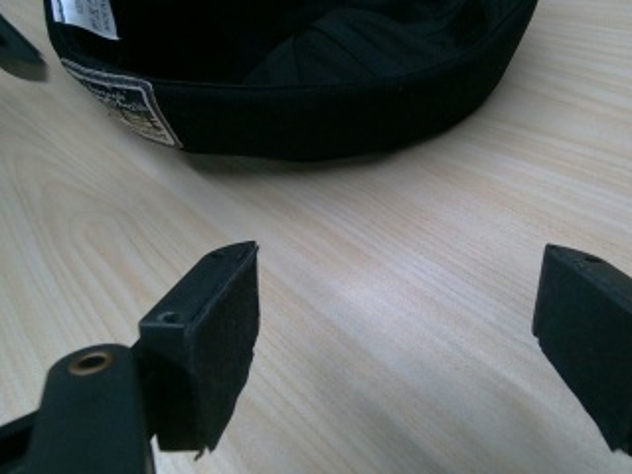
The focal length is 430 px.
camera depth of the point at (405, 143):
0.18 m
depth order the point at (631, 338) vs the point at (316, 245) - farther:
the point at (316, 245)
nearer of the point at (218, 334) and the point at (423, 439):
the point at (218, 334)
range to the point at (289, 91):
0.15 m
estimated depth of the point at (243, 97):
0.15 m
